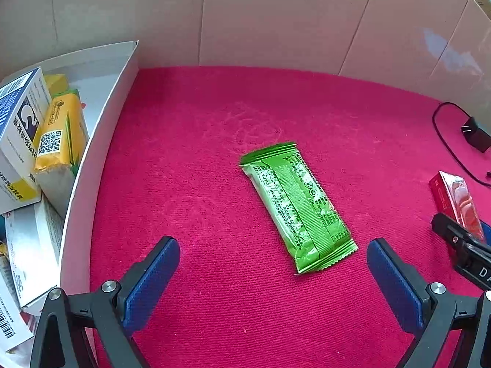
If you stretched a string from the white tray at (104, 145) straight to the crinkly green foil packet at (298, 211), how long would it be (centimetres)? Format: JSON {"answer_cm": 14.8}
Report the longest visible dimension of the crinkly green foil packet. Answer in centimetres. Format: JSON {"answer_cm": 9.5}
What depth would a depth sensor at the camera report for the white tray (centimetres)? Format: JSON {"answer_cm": 13.2}
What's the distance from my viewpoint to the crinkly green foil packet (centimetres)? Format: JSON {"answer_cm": 14.1}
